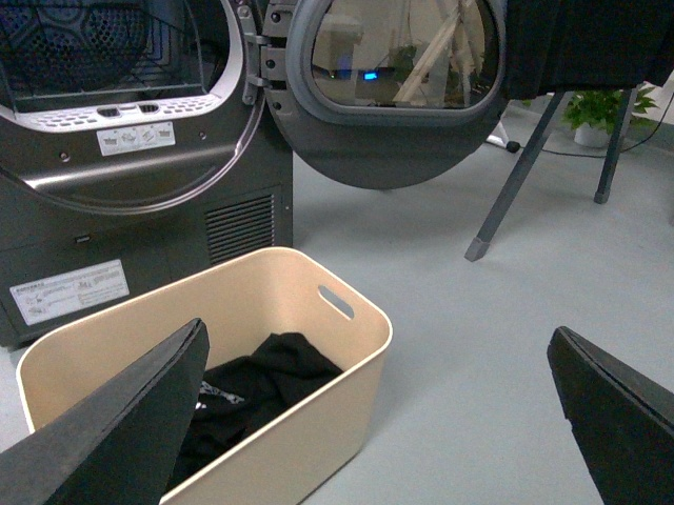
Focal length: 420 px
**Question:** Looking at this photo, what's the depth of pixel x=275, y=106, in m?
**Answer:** 0.791 m or so.

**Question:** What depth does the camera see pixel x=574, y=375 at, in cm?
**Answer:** 9.0 cm.

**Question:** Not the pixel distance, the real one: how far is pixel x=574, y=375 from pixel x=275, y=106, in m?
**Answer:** It comes to 0.785 m.

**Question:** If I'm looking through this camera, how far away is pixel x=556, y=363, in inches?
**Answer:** Roughly 3.8 in from the viewpoint.

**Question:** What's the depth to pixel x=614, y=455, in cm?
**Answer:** 8.0 cm, roughly.

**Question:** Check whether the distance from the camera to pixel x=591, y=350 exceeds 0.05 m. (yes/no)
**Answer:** Yes.

